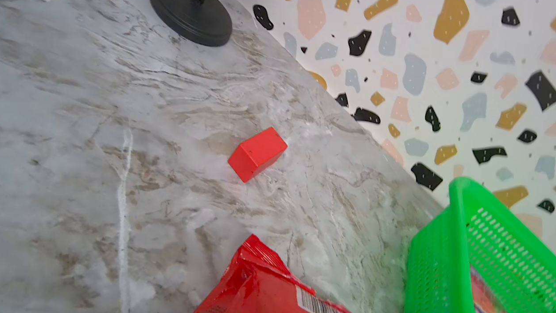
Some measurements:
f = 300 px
Question: How broad is the red block?
[a] 0.031 m
[b] 0.016 m
[c] 0.008 m
Answer: [a] 0.031 m

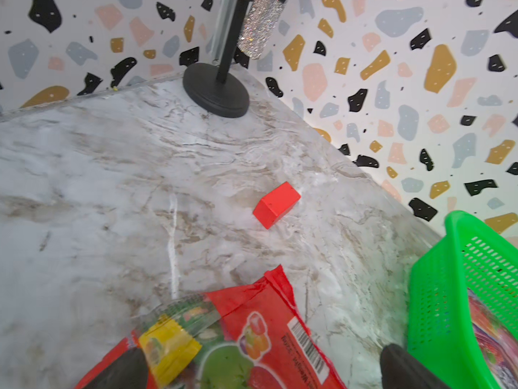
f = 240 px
Question: How broad is the small red block near (275, 205)?
[a] 0.065 m
[b] 0.140 m
[c] 0.030 m
Answer: [c] 0.030 m

